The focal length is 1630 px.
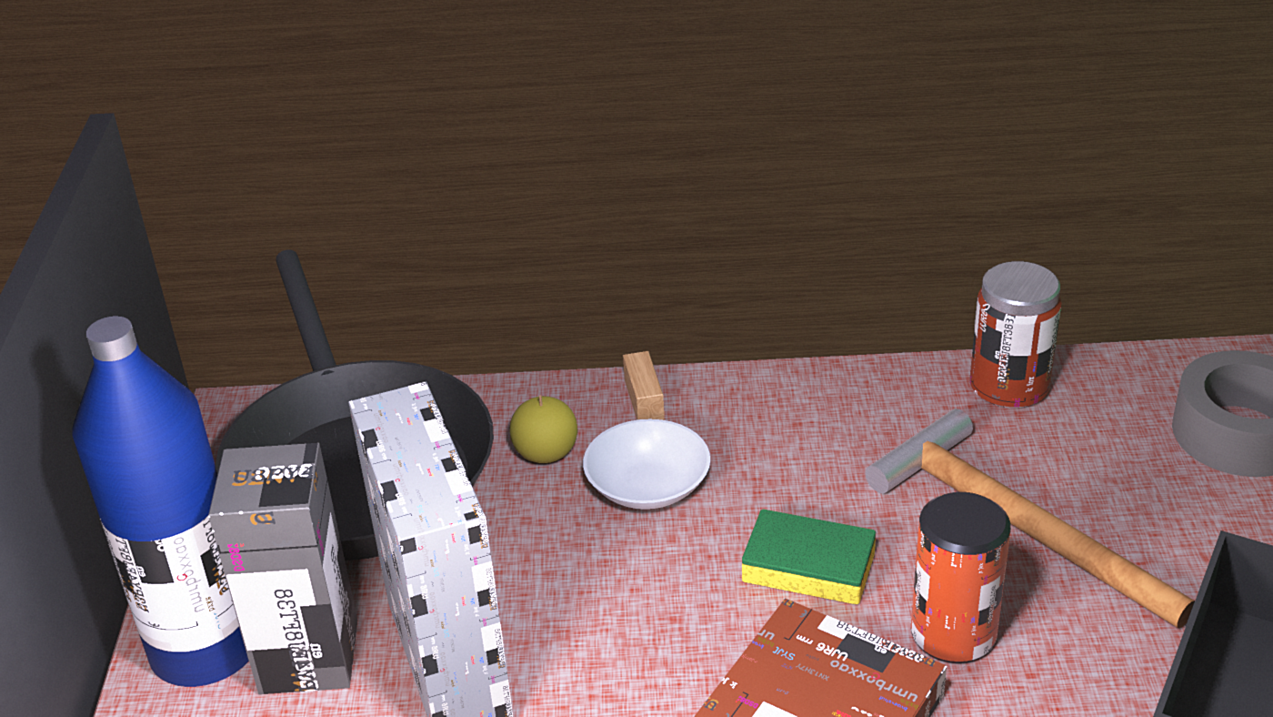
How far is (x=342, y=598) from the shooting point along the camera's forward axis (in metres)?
1.241

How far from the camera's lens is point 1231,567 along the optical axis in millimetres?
1243

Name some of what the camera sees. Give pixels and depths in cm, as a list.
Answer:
- box (285, 567): 116.6 cm
- jar (1015, 334): 141.9 cm

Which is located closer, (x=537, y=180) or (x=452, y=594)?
(x=452, y=594)

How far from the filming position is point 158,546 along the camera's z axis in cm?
116.6

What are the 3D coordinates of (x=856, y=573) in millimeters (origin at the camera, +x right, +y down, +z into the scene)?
(173, 170, 1283)

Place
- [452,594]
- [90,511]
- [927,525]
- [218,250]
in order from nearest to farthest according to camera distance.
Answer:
1. [452,594]
2. [927,525]
3. [90,511]
4. [218,250]

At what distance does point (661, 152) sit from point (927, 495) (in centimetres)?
208.0

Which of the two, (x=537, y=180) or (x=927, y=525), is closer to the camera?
(x=927, y=525)

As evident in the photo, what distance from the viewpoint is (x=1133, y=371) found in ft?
4.953

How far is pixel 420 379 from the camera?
149.3 cm

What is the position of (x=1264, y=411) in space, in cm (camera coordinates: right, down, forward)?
(56.0, 4.7, 145.2)

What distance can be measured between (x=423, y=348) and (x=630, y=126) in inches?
33.32

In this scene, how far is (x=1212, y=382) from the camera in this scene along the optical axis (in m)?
1.440

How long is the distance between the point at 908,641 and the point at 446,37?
285.5 centimetres

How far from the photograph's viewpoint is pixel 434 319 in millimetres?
2951

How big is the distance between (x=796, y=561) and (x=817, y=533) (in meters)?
0.037

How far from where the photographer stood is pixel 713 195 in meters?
3.245
